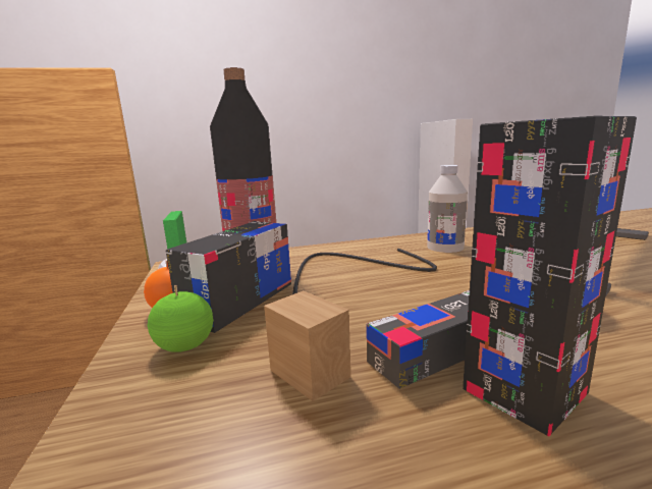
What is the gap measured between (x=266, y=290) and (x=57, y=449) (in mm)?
270

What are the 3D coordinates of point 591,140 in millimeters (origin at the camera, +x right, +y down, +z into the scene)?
(144, -57, 200)

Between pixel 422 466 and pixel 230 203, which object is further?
pixel 230 203

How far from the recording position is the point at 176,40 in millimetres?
2370

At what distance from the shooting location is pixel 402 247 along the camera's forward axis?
28.00 inches

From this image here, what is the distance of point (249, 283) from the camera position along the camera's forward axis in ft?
1.51

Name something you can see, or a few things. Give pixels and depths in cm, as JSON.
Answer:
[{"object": "bottle", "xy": [447, 212], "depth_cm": 64.6}, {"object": "box", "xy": [233, 268], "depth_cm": 43.2}]

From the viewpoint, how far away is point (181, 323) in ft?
1.16

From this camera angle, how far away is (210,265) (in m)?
0.40

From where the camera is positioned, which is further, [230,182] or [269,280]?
[230,182]

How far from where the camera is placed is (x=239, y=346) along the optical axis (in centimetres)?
38.4

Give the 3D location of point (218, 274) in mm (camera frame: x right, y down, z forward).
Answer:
(-120, 34, 411)

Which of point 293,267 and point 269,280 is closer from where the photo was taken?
point 269,280

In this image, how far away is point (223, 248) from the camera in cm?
41.4

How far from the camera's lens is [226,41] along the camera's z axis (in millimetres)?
2483

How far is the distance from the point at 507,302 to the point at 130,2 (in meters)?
2.81

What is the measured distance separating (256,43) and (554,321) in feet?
9.22

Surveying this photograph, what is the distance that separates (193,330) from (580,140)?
0.34 m
